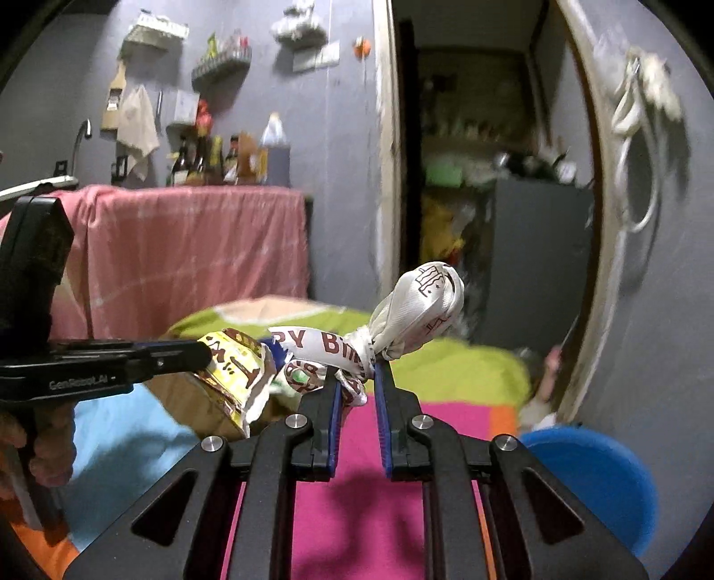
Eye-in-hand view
Of the point at (529,428) and the point at (510,108), which sits deeper in the scene?
That would be the point at (510,108).

Please report the distance between the lens and the point at (424,269). Report lengths in cm. Roughly is fine.
It's roughly 11 centimeters from the lens.

Tell me the distance from the viewpoint to the point at (497,160). Report lengths in cm. Roughly is fine.
It's 158 centimeters away.

Is the point at (212,350) at less than 30 centimeters from the camera? Return a boolean.
true

Report the depth value at the point at (546,103). Report lengths in cm. Roughly is fine.
Somewhere near 112 centimeters.

the camera and the point at (504,318) less than 200 centimeters apart? Return a boolean.
true

Straight-line distance, the point at (546,103) to the point at (510,108)? Report lengths in cm. Roughly is fine.
It comes to 32 centimeters.

I'd like to know the distance between the point at (424,269) and the point at (212,350). Report lengths in cm. Roughly is fine.
Close to 15 centimeters.

